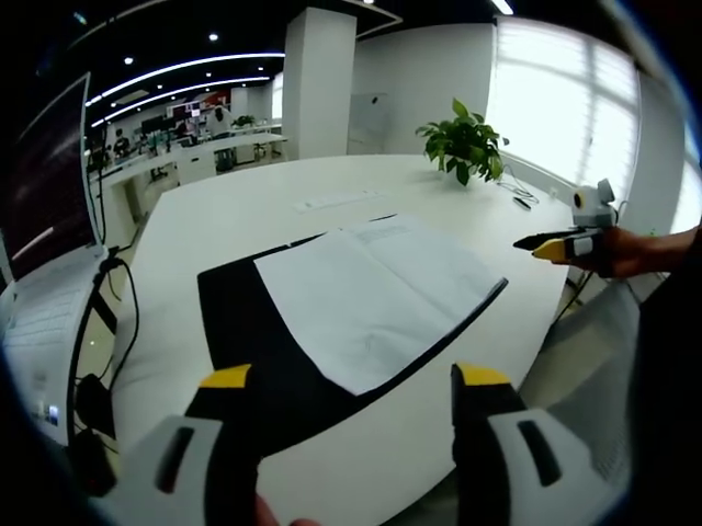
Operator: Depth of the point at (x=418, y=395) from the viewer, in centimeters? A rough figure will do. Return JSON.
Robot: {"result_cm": 22}
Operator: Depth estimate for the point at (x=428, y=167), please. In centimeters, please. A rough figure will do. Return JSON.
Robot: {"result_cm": 118}
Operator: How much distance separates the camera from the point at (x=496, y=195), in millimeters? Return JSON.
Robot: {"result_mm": 897}
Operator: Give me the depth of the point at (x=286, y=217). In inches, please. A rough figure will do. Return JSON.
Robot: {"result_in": 21}
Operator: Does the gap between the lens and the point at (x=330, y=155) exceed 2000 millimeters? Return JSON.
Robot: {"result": true}
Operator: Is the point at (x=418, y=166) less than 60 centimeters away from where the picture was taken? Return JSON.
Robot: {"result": false}
